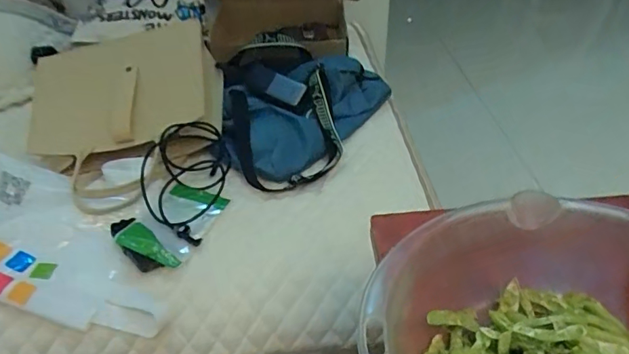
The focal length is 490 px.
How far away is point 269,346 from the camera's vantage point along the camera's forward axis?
0.706 metres

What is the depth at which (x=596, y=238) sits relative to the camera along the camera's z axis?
1.257 ft

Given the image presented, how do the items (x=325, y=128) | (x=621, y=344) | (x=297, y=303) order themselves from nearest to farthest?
(x=621, y=344), (x=297, y=303), (x=325, y=128)

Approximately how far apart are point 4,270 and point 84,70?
1.751 ft

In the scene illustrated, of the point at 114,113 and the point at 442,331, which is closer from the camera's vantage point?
the point at 442,331

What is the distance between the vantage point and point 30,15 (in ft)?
3.541

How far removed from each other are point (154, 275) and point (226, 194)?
0.581ft

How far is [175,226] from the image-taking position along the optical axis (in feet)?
2.523

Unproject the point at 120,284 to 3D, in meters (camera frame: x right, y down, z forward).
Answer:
(-0.289, 0.160, 0.725)

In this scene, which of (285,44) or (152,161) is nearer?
(152,161)

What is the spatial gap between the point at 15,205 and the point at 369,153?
0.607m

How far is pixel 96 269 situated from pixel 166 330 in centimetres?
14.6

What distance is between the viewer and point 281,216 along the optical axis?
813 mm

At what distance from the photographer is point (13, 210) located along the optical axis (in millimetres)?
798

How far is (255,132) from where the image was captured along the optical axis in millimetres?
914

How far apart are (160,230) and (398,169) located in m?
0.401

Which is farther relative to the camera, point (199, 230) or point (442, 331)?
point (199, 230)

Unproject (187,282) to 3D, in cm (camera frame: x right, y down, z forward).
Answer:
(-18.8, 15.6, 72.2)

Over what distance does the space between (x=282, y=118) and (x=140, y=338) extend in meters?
0.447

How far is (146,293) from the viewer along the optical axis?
0.716 meters

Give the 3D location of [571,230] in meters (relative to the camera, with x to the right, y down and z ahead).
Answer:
(0.203, 0.043, 0.386)

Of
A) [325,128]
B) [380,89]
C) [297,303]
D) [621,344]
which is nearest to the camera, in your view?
[621,344]

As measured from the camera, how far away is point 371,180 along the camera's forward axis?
0.839 m
